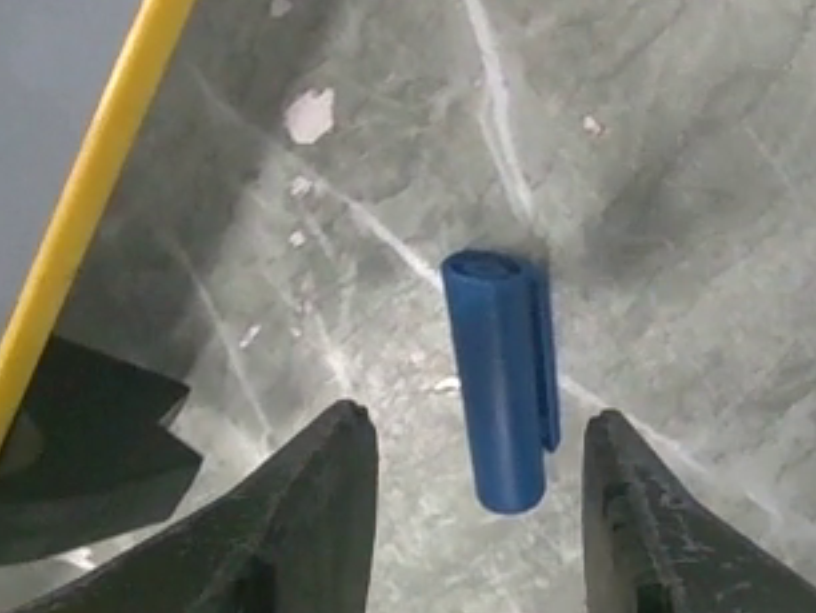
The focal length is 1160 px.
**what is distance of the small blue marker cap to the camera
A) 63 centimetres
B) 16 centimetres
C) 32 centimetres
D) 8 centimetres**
B

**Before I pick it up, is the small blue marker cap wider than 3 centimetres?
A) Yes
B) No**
B

